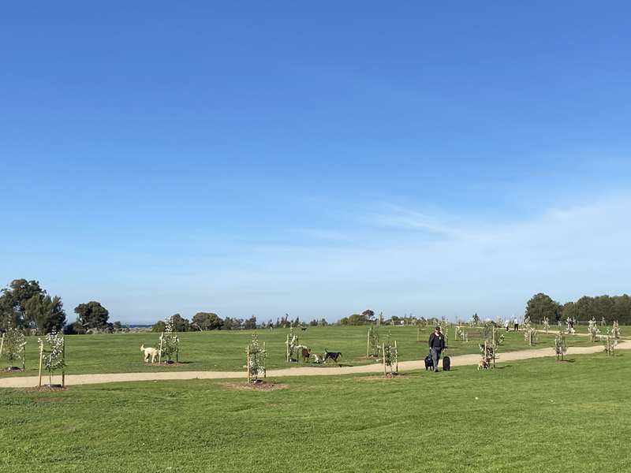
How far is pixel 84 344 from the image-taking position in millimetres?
43312

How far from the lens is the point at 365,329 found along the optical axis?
65.8 metres

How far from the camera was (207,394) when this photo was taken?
1881cm

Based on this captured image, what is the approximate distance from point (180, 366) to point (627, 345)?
33970 mm

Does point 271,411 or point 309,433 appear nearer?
point 309,433

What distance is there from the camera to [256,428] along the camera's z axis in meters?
13.7

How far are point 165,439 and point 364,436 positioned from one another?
177 inches

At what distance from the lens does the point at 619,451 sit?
36.6 ft

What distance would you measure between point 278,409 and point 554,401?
835 centimetres

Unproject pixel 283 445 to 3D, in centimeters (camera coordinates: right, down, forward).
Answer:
(-68, 446, 1190)

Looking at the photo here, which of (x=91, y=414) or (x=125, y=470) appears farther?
(x=91, y=414)

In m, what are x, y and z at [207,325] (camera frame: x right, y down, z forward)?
(-15.31, 12.62, 79.38)

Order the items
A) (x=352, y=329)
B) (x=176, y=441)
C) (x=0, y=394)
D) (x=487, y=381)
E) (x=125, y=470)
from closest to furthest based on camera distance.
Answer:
(x=125, y=470) → (x=176, y=441) → (x=0, y=394) → (x=487, y=381) → (x=352, y=329)

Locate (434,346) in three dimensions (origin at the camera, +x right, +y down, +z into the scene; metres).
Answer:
(5.53, 5.10, 25.86)

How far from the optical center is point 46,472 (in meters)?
10.1

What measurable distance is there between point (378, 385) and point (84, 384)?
36.9 feet

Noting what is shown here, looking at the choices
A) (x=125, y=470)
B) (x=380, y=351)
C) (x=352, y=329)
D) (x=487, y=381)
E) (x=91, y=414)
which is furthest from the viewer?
(x=352, y=329)

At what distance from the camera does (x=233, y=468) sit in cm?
1031

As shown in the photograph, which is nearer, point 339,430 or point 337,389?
point 339,430

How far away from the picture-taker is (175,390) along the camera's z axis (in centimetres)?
1952

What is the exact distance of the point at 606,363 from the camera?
28453 mm

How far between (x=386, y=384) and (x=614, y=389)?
26.1ft

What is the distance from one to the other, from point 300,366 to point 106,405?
13916mm
